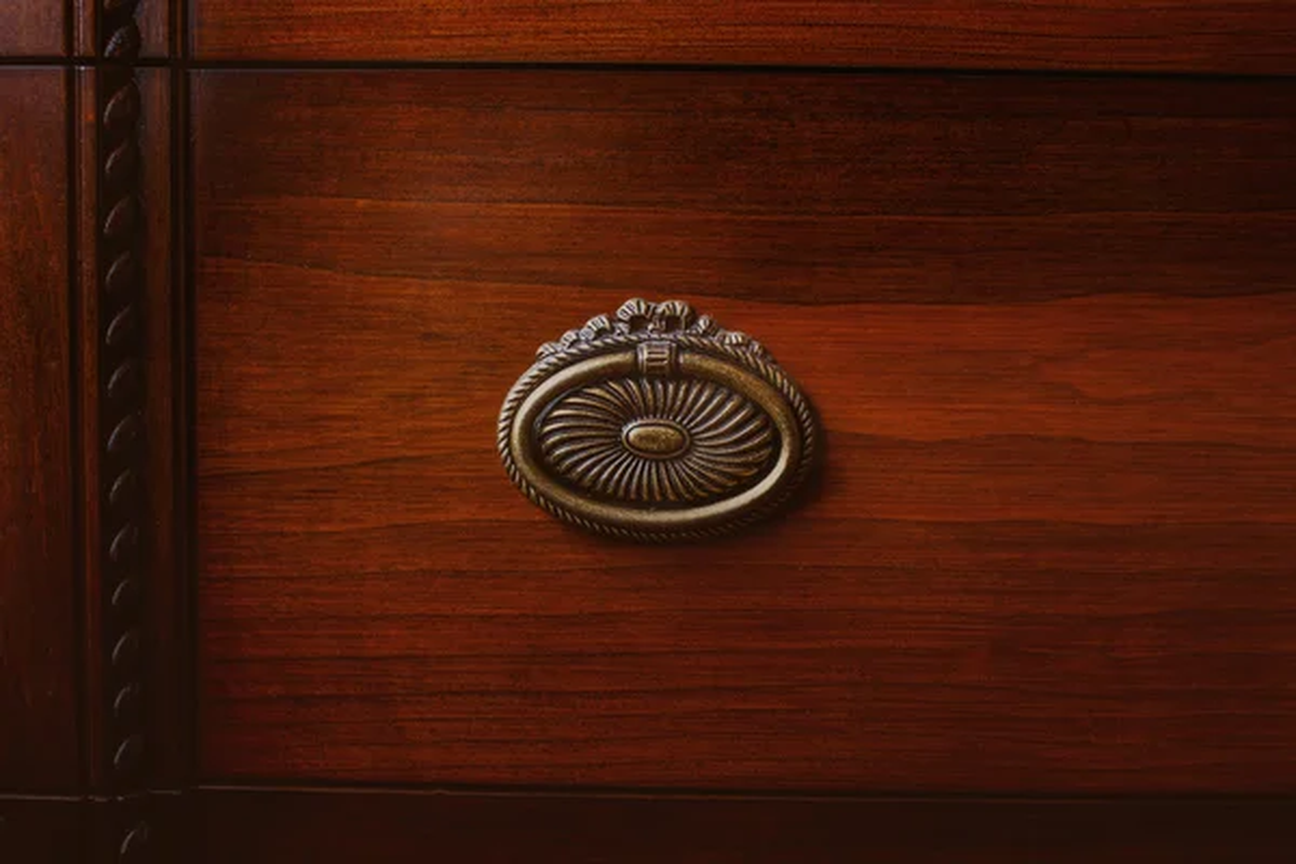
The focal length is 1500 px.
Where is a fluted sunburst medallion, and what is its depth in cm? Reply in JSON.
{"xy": [657, 426], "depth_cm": 39.8}
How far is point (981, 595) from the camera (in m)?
0.406
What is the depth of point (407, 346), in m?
0.405
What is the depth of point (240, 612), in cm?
41.3
